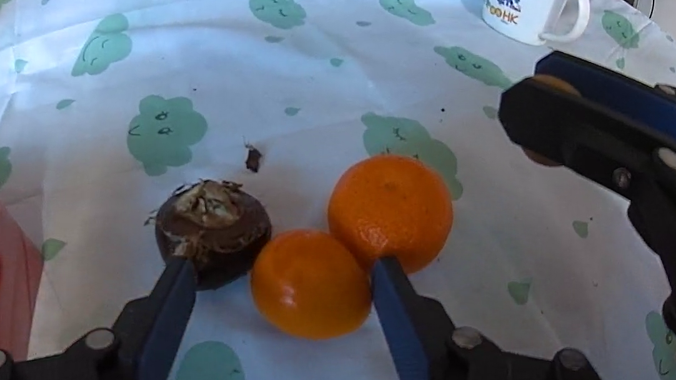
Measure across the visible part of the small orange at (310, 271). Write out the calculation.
Physical size ≈ 3.6 cm
Edge pixels: (310, 229), (310, 339)
Size in pixels = 339 - 229 = 110 px
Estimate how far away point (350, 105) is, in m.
0.214
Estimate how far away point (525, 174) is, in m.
0.177
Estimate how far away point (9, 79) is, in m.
0.244
